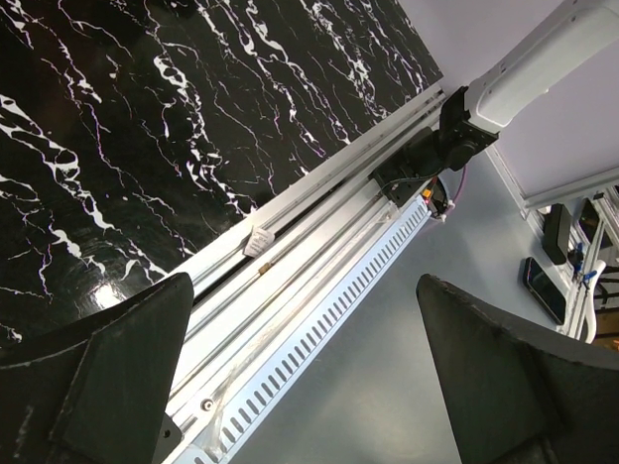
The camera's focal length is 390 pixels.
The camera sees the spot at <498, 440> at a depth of 8.9 centimeters.
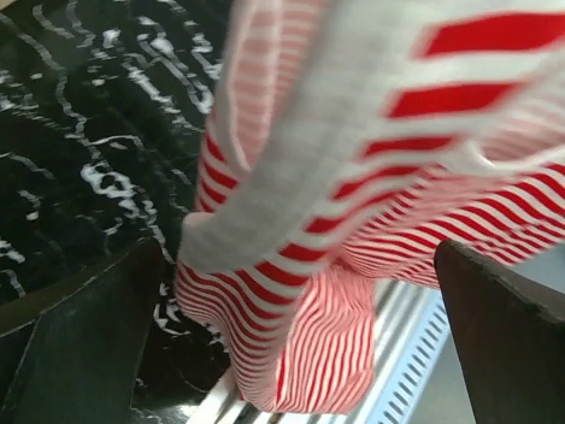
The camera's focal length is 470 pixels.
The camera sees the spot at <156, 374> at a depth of 37.2 centimeters.
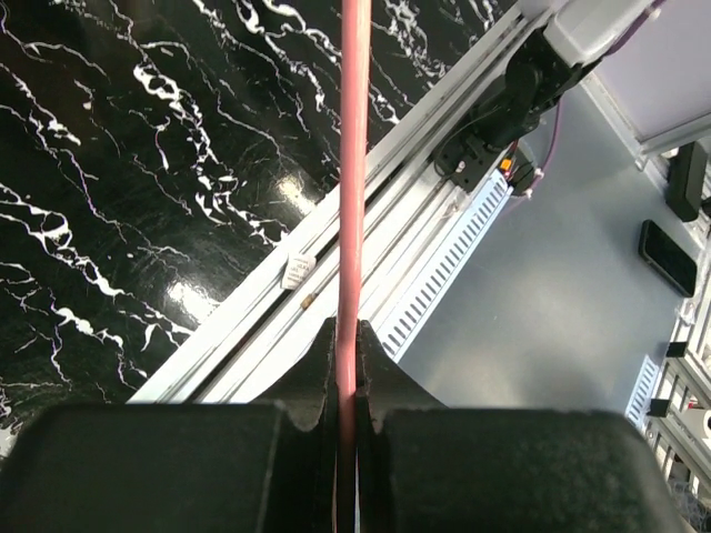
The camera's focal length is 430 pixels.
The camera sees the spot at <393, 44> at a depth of 53.4 centimeters.
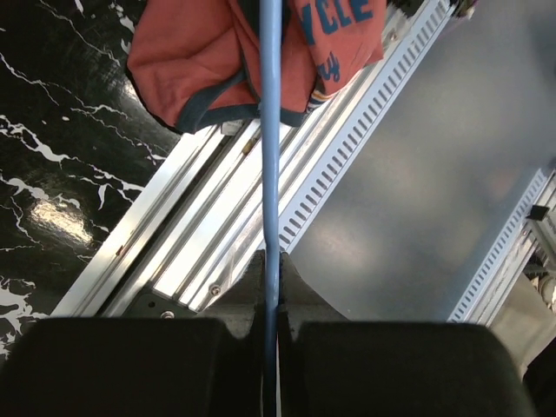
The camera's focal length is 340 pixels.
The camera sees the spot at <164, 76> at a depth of 27.2 centimeters.
